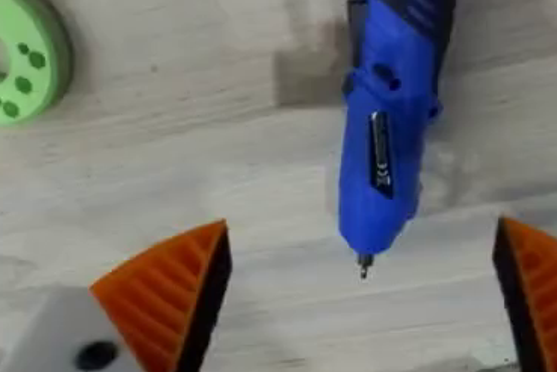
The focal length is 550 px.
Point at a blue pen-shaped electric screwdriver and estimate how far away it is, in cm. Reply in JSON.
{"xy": [403, 5], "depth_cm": 27.1}
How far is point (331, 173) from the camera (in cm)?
35.8
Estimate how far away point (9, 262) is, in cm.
41.0
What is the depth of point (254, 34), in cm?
31.8
